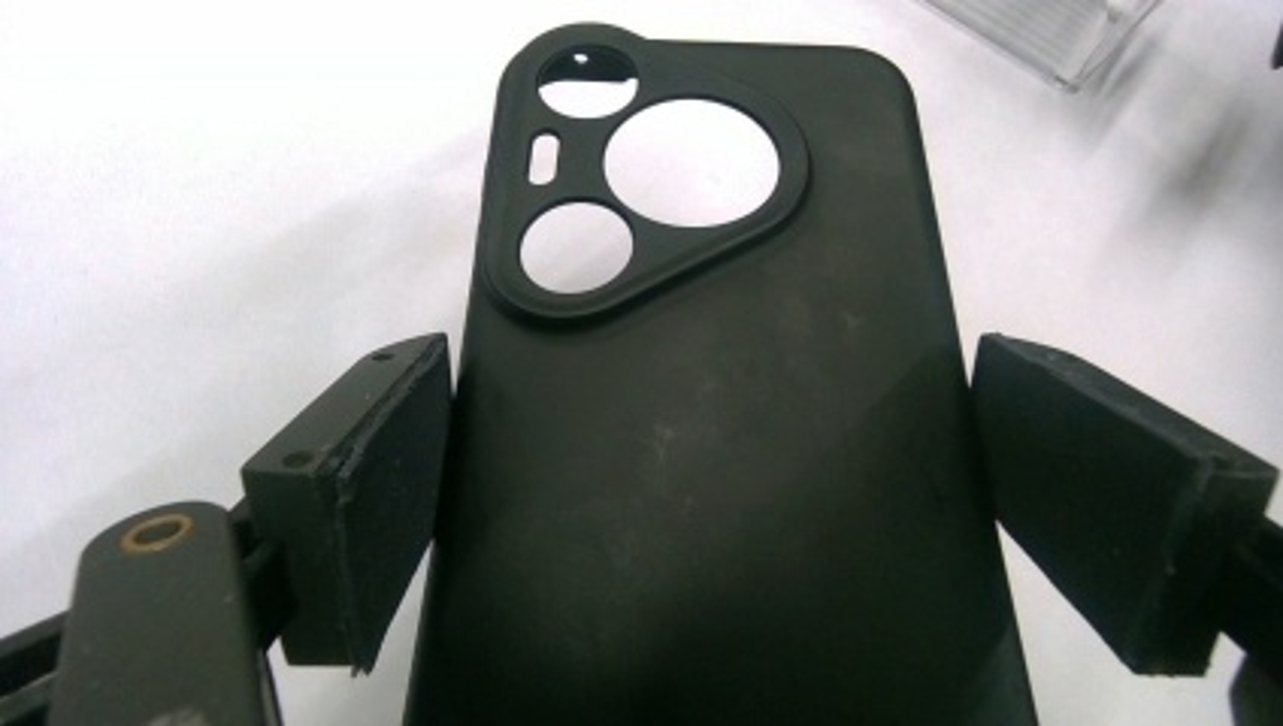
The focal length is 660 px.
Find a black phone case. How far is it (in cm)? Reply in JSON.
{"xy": [718, 561], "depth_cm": 7.6}
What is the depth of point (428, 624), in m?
0.076
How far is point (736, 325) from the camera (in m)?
0.089
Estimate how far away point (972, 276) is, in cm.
21.8
